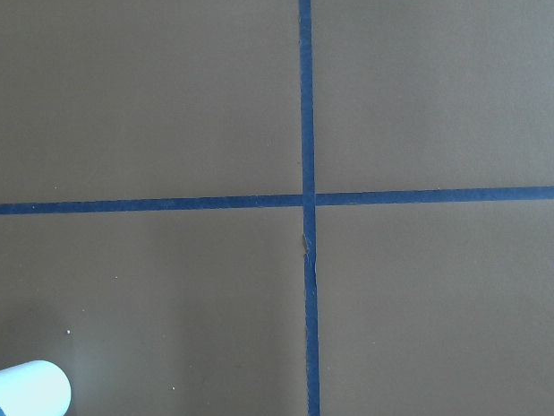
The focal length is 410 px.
- I'd like the distance from the camera to the spot at column 465, row 125. Use mm. Roughly is fine.
- 332 millimetres
- The spot at column 200, row 88 is how far from the camera? Use mm. Roughly is fine.
- 354 millimetres
- How far are the spot at column 200, row 88 and the spot at column 465, row 125 from each other? Use mm. Roughly is fine.
- 221 millimetres
- Give me the range from the camera to the spot at column 266, row 372. Use mm. Roughly is fine.
- 348 millimetres
- I'd like the distance from the camera to the spot at column 546, row 340. Use mm. Roughly is fine.
- 326 millimetres
- What's the depth to the spot at column 486, row 154? Use mm. Roughly is fine.
- 331 millimetres
- Say the depth of the spot at column 292, row 189. Use mm. Roughly is fine.
- 347 millimetres
- Tell me the distance from the camera to the spot at column 449, row 258. Use mm. Roughly is fine.
- 334 millimetres
